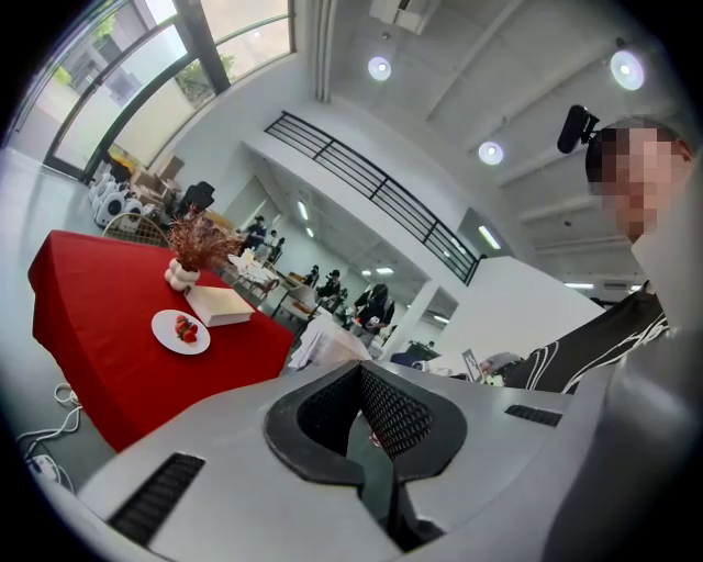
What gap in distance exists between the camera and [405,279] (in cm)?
478.5

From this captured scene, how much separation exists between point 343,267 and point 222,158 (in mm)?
4544

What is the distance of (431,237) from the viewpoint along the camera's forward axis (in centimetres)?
360.0

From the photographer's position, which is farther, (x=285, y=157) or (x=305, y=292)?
(x=285, y=157)

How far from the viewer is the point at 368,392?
9.1 cm

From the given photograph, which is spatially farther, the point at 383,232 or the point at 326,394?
the point at 383,232

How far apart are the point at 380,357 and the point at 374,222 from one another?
9.366 ft

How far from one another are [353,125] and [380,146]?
87.6 centimetres

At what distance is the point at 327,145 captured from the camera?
313.6cm

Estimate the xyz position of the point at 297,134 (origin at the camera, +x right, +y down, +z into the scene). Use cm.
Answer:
(-135.6, -338.8, 302.7)

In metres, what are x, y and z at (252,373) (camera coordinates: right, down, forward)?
(-0.278, 0.254, 0.371)

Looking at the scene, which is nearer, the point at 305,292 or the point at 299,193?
the point at 305,292

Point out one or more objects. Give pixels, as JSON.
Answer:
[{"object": "plate", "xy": [181, 330]}]

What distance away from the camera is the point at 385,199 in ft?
11.170

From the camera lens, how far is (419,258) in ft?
11.328

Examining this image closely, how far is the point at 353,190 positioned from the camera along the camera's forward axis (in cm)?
319.9

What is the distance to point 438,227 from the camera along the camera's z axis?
3.587m

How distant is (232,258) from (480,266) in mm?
4962
